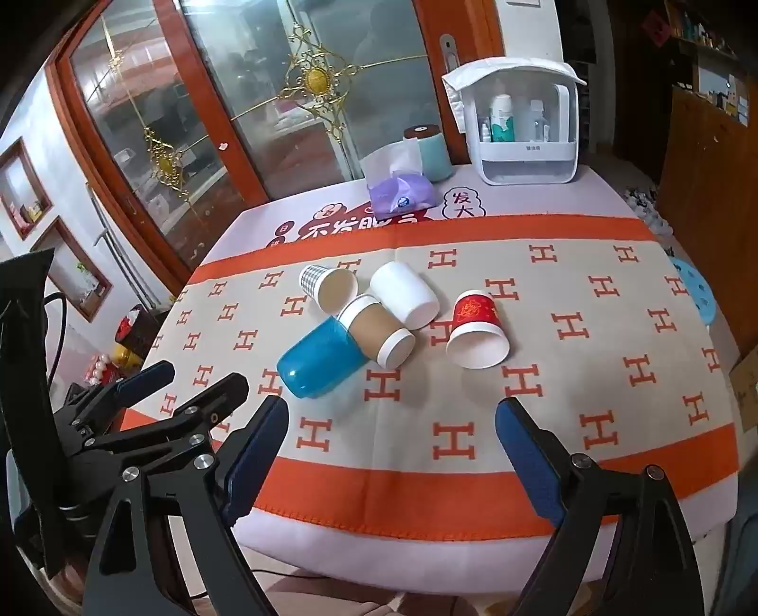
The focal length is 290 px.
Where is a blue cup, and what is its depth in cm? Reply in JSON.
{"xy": [327, 356], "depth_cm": 36.0}
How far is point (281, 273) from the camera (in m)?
0.58
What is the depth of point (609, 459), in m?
0.24
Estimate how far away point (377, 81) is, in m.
0.58
